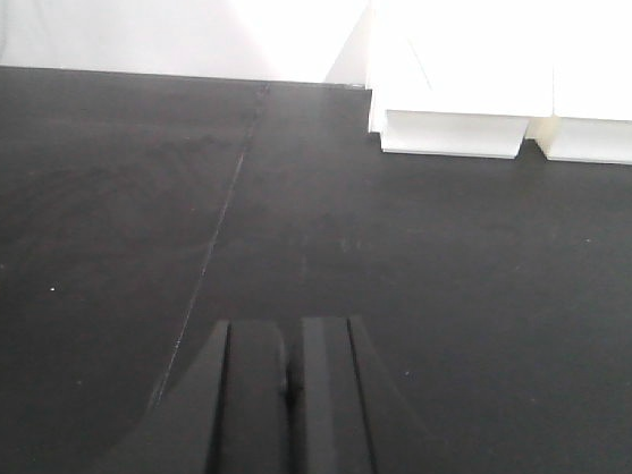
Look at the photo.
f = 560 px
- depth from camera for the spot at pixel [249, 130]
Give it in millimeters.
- 580 mm
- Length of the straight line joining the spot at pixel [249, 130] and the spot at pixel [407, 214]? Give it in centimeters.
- 21.0 cm
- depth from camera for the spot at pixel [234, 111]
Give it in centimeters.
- 62.3 cm
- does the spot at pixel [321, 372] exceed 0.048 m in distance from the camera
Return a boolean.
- True
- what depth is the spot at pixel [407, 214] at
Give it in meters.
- 0.458 m
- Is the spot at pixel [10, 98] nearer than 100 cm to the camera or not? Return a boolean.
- True
